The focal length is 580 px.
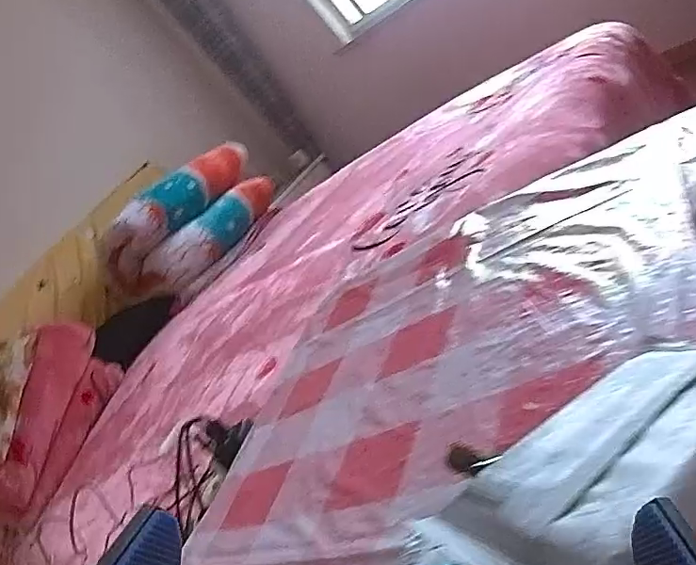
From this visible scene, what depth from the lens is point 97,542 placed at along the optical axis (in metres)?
0.852

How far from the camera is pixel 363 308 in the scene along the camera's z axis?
1.727 ft

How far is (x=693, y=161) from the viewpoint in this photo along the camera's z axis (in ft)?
1.073

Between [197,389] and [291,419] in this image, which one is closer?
[291,419]

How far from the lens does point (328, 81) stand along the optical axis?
9.816 ft

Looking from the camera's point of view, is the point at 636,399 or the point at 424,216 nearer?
the point at 636,399

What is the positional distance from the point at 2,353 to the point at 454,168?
1419mm

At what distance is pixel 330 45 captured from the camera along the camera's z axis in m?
2.865

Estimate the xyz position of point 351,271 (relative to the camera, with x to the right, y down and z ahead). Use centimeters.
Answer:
(0.6, -1.8, 97.5)

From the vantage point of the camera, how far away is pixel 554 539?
132mm

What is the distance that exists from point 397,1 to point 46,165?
1802 millimetres

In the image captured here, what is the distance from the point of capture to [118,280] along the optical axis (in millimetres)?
2278

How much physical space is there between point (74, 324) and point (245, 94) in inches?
71.18

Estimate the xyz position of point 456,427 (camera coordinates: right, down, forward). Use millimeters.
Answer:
(56, 75, 292)

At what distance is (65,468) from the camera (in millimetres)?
1515

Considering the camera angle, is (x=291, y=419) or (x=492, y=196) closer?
(x=291, y=419)

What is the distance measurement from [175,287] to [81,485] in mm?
959

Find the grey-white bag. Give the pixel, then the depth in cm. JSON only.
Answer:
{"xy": [642, 451], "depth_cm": 14.4}
